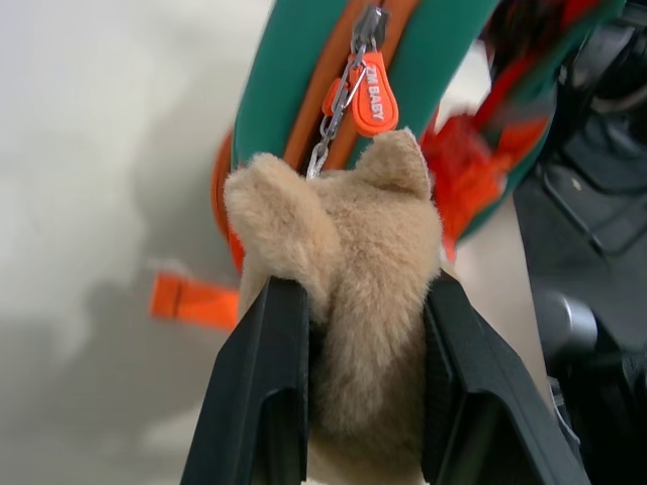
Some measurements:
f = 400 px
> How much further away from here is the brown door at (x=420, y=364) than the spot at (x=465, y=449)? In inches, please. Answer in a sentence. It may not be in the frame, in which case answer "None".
None
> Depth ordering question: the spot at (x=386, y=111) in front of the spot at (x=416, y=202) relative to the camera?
no
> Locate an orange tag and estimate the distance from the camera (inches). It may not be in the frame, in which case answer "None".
(x=373, y=96), 5.0in
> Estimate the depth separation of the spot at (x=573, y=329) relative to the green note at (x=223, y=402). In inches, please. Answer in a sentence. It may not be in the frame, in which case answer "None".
None
